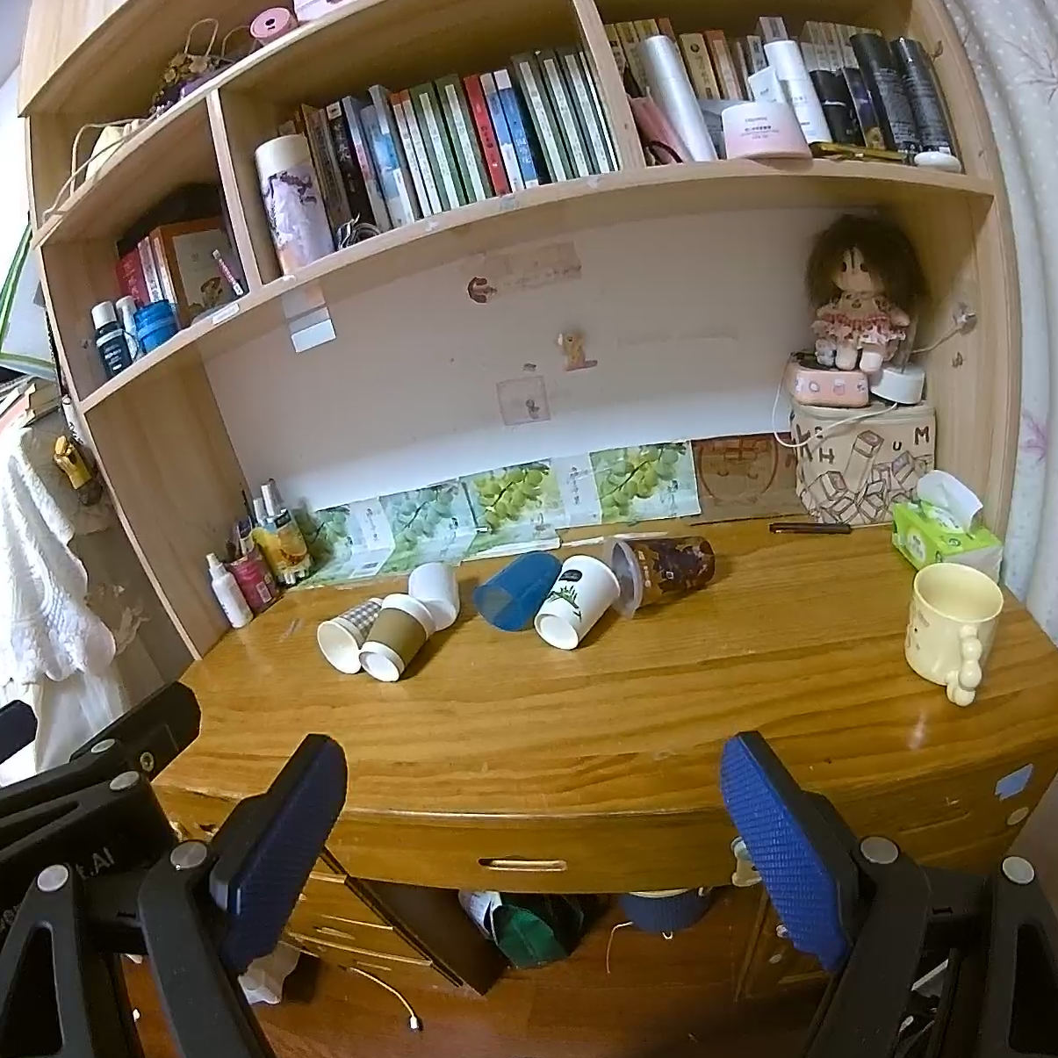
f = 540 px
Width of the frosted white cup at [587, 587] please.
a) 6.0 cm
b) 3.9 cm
a
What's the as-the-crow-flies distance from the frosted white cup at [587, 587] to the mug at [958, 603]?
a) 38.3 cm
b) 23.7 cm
a
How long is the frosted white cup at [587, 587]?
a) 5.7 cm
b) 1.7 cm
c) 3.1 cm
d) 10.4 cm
d
